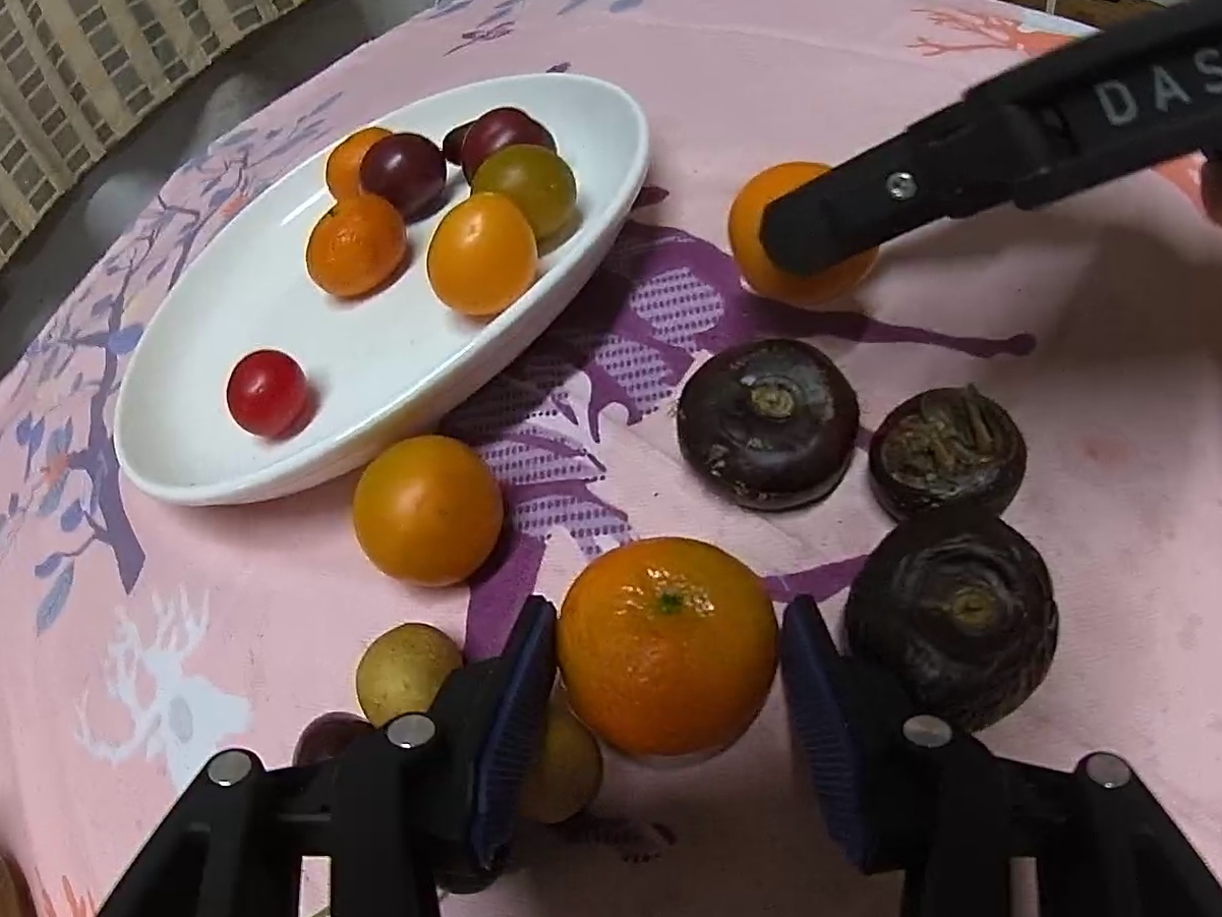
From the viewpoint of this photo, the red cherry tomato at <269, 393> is 0.18 m away.
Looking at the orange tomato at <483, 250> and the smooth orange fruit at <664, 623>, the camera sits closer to the smooth orange fruit.
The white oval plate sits 0.20 m from the camera.
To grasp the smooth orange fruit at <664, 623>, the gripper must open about 0.04 m.
